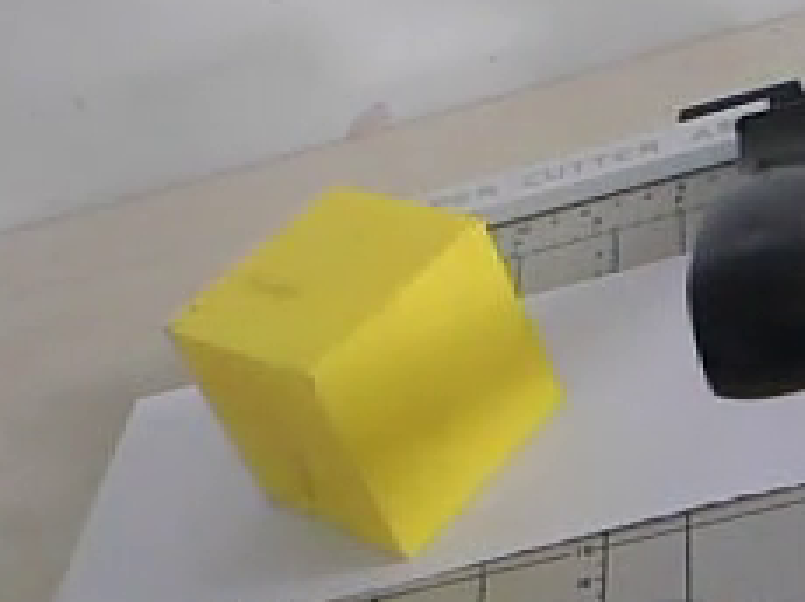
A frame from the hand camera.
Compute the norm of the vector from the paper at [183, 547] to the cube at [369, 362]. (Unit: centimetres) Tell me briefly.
Around 9.2 cm, point to point.
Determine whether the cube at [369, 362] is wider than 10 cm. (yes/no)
No.
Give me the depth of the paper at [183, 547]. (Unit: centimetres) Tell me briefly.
Approximately 44.7 cm.
